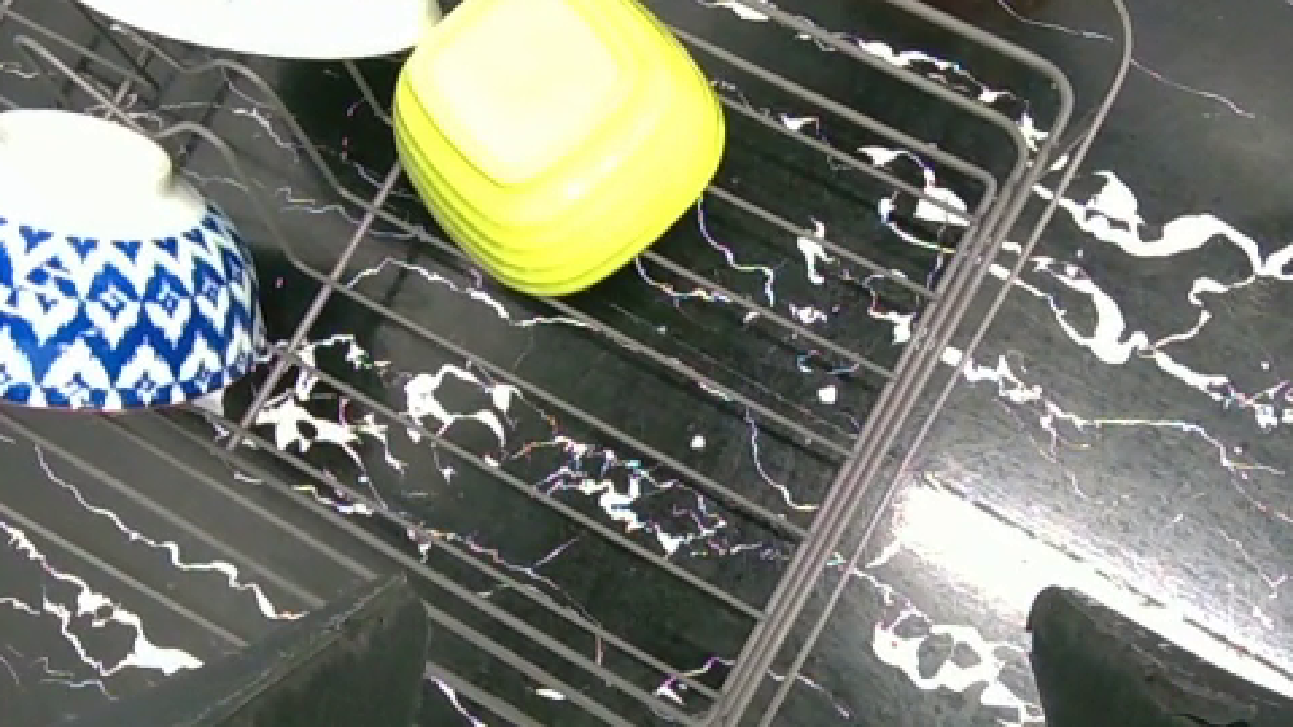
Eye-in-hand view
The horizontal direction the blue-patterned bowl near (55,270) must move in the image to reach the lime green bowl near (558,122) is right.
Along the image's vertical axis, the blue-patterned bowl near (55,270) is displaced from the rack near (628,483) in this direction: up.
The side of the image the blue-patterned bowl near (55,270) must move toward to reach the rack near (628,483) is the right.
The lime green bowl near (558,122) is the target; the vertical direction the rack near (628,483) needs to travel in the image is up.
